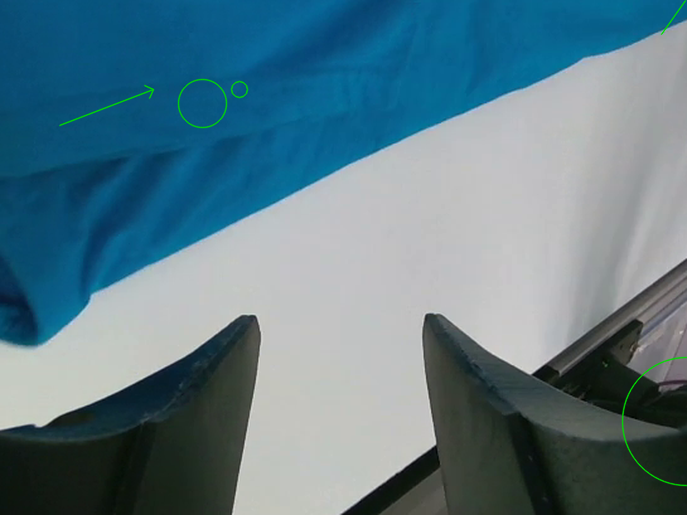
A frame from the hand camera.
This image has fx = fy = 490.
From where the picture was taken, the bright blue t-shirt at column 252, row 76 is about 7.4 inches away.
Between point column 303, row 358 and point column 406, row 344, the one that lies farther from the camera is point column 406, row 344.
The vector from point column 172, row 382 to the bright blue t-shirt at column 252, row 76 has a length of 5.3 inches.
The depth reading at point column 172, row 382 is 3.6 inches.
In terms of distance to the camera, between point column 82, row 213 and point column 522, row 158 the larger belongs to point column 522, row 158.
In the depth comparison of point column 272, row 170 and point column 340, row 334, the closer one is point column 272, row 170.
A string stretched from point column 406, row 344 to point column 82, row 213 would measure 8.9 inches.
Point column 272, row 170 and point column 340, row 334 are 4.6 inches apart.
